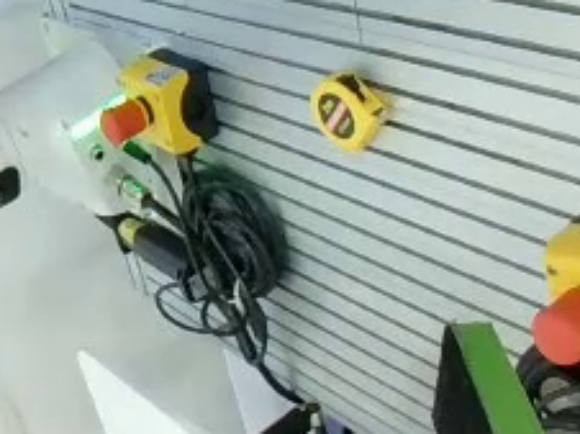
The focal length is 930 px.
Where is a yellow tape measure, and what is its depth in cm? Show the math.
Pixel: (350, 109)
Edge pixels: (318, 86), (375, 133)
Apparent size = sqrt((375 - 318)^2 + (133 - 86)^2) = 74 px
Real size: about 5.9 cm
Distance from the camera = focal length * real size / apparent size = 930 * 5.9 / 74 = 74.1 cm
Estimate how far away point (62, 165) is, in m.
0.978
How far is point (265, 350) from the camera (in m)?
1.046
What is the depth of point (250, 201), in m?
0.924
